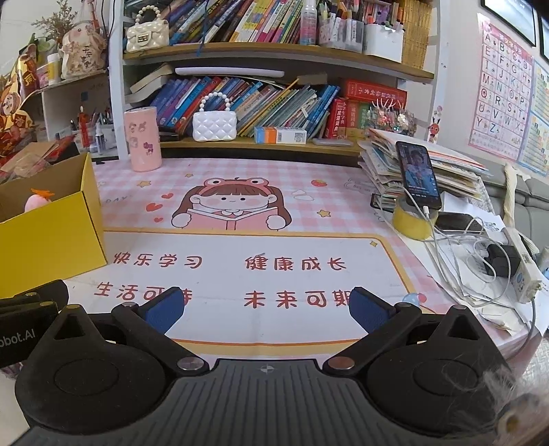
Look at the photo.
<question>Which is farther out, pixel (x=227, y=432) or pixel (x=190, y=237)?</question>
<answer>pixel (x=190, y=237)</answer>
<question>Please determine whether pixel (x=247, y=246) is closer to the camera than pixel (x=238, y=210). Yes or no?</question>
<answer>yes</answer>
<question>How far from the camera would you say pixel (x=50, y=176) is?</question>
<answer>35.9 centimeters</answer>
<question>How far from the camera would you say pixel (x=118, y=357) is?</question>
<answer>5.2 centimeters</answer>
